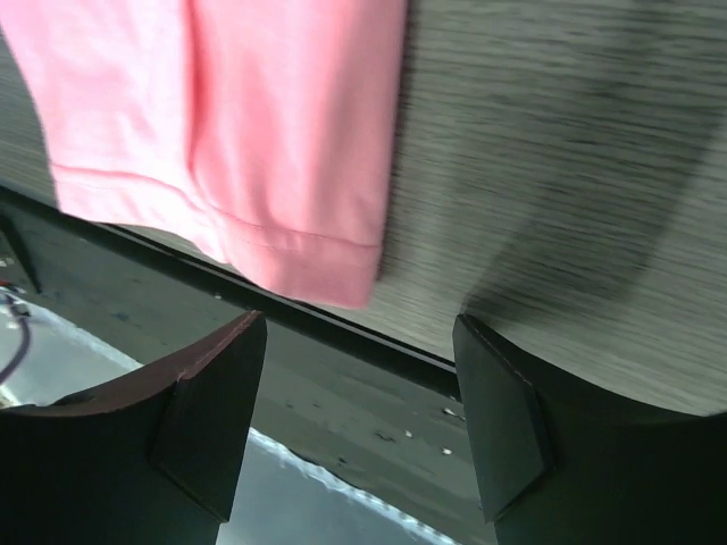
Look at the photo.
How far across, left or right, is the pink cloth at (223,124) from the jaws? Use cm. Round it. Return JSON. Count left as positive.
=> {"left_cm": 4}
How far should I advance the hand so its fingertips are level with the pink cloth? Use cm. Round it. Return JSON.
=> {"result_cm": 4}
